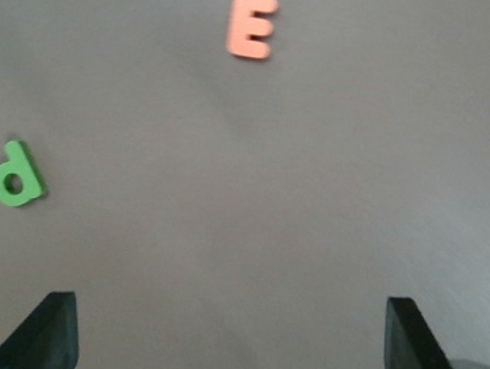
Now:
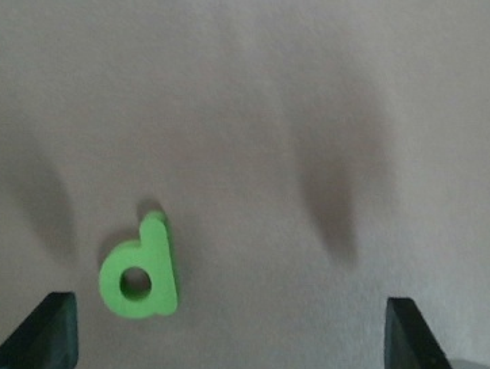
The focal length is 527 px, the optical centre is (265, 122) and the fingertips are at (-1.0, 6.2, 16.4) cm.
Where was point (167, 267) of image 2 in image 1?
[27, 167]
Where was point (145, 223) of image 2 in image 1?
[8, 146]
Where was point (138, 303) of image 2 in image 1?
[18, 195]
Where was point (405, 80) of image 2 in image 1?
[129, 17]
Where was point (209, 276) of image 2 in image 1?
[59, 169]
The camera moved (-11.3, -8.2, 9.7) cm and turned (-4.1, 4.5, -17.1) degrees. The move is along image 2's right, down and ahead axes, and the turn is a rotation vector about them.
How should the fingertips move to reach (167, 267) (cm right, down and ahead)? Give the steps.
In image 1: (27, 167)
Lens distortion: small
Without the rotation = (27, 167) rotated by (4.1, -4.5, 17.1) degrees = (-22, 50)
Shift in y = 50 - 267 = -217 px
Pixels from centre = 50 - 122 = -72 px
Depth = (focal length × move down - pixels from centre × move ahead) / shift = (527 × (-8.2) - (-72) × 9.7) / (-217) = (-4321.4 - (-698.4)) / (-217) = -3623 / (-217) = 16.7 cm
Right of the camera = (x - centre x) × depth / focal length = (167 - 265) × 16.7 / 527 = -3.1 cm
Down from the camera = (y - centre y) × depth / focal length = (267 - 122) × 16.7 / 527 = 4.6 cm
From the fingertips = (right, down, depth) - fingertips = (-3.1, 4.6, 16.7) - (-1.0, 6.2, 16.4) = (-2.1, -1.6, 0.3) cm
Between the fingers? maybe
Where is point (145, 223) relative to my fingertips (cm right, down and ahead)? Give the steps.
In image 1: (8, 146)
Lens distortion: small
Without the rotation = (8, 146) rotated by (4.1, -4.5, 17.1) degrees = (-36, 22)
Shift in y = 22 - 223 = -201 px
Pixels from centre = 22 - 122 = -100 px
Depth = (focal length × move down - pixels from centre × move ahead) / shift = (527 × (-8.2) - (-100) × 9.7) / (-201) = (-4321.4 - (-970)) / (-201) = -3351.4 / (-201) = 16.7 cm
Right of the camera = (x - centre x) × depth / focal length = (145 - 265) × 16.7 / 527 = -3.8 cm
Down from the camera = (y - centre y) × depth / focal length = (223 - 122) × 16.7 / 527 = 3.2 cm
From the fingertips = (right, down, depth) - fingertips = (-3.8, 3.2, 16.7) - (-1.0, 6.2, 16.4) = (-2.8, -3.0, 0.3) cm
Between the fingers? no
